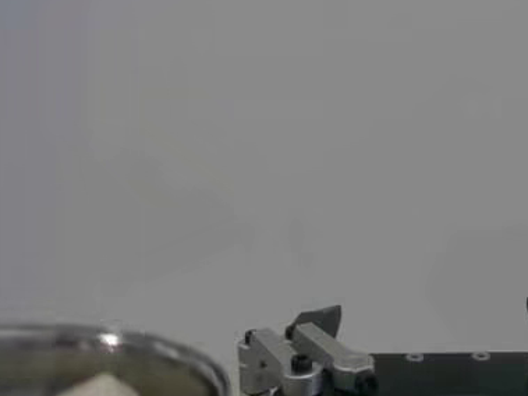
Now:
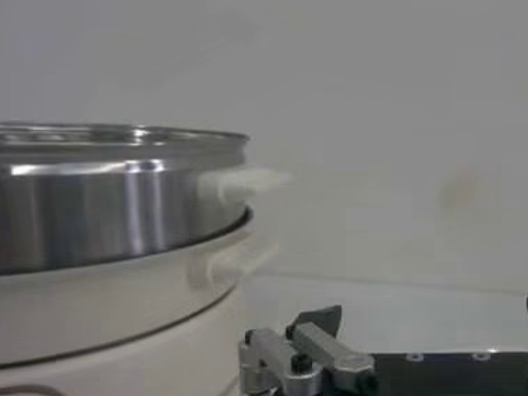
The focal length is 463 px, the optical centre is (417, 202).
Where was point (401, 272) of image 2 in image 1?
out of view
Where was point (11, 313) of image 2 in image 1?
out of view
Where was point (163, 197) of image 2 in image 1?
out of view
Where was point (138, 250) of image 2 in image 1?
out of view
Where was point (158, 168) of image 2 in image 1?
out of view
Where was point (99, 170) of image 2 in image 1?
out of view
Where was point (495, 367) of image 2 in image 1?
on the gripper
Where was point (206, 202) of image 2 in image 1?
out of view
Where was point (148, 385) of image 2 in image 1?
out of view
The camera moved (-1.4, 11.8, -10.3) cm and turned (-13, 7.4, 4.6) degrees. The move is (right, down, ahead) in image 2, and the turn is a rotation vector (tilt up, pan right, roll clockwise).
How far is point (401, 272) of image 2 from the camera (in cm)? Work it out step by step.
Same point in image 1: out of view, so can't triangulate
Depth by eye ≈ 69.2 cm
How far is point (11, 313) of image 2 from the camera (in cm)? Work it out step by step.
Same point in image 1: out of view, so can't triangulate
Depth by eye ≈ 26.9 cm
